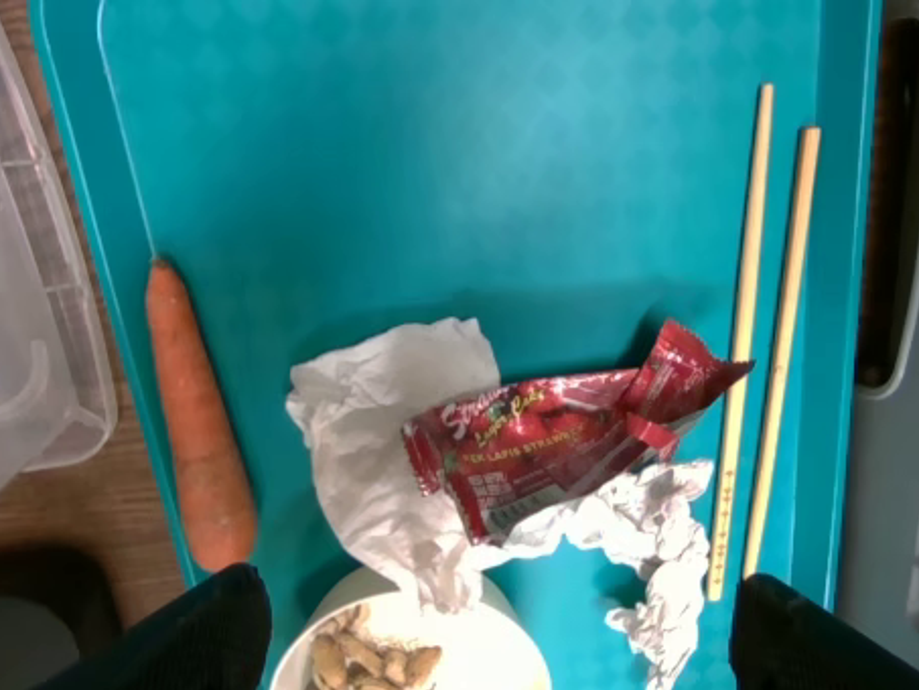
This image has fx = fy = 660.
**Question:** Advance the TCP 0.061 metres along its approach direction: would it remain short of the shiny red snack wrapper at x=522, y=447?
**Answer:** Yes

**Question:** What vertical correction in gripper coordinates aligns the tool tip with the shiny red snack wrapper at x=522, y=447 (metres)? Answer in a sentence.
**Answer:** You'd move 0.069 metres down.

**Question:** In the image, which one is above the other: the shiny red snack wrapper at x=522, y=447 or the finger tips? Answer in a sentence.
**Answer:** In the image, the shiny red snack wrapper at x=522, y=447 is above the finger tips.

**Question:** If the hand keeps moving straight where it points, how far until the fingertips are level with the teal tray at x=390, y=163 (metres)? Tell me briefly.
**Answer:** 0.192 metres in the pointing direction.

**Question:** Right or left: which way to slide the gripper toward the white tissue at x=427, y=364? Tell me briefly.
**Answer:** Left, I think.

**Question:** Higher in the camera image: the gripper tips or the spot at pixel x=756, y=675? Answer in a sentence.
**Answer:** In the camera image, the gripper tips appear higher than the spot at pixel x=756, y=675.

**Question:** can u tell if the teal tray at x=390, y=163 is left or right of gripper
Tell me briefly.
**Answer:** Left, judging by the image.

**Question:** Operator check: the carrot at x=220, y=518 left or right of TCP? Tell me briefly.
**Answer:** From what I can see, left.

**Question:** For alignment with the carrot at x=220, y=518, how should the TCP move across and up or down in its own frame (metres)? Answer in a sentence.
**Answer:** Move 0.113 metres left and 0.097 metres down.

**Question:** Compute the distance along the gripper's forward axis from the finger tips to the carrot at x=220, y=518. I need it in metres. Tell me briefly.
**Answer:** 0.138 metres from the fingertips.

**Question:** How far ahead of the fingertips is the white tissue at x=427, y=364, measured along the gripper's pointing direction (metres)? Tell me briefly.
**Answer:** 0.169 metres along the approach axis.

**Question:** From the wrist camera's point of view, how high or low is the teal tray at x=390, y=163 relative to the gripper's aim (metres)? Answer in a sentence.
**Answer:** Moving 0.031 metres up aligns it.

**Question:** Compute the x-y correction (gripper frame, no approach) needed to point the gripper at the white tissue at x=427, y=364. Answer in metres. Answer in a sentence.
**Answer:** You'd move 0.030 metres left and 0.044 metres down.

